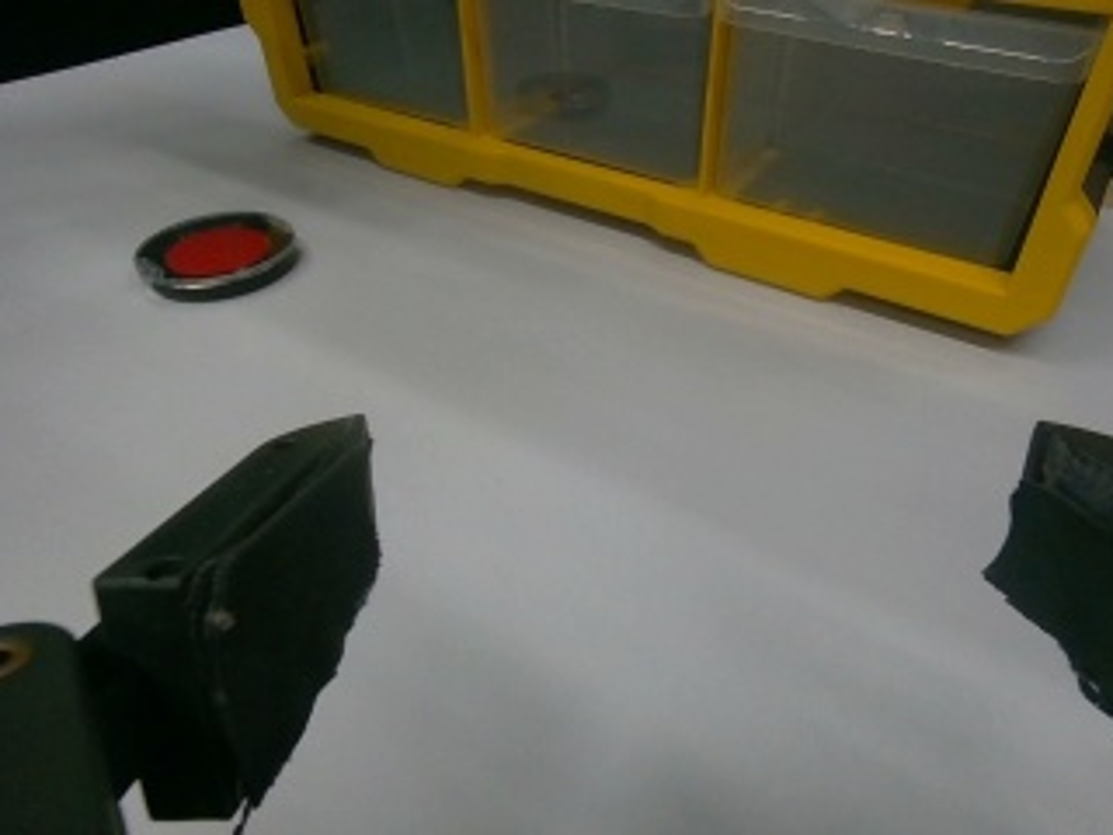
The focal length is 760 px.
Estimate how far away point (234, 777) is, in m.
0.064
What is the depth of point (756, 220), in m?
0.293
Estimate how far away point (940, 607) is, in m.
0.188
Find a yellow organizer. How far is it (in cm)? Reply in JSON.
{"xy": [853, 140], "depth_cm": 26.8}
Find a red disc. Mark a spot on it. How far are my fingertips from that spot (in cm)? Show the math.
Where the fingertips would meet: at (674, 460), depth ≈ 11.2 cm
Red disc: at (213, 252), depth ≈ 30.8 cm
Ahead = object depth - fingertip depth = 30.8 - 11.2 = 19.6 cm
Right of the fingertips ≈ -17.3 cm
Down from the fingertips ≈ -7.4 cm
Total distance = sqrt(ahead^2 + right^2 + down^2) = sqrt(19.6^2 + (-17.3)^2 + (-7.4)^2) = 27.2 cm
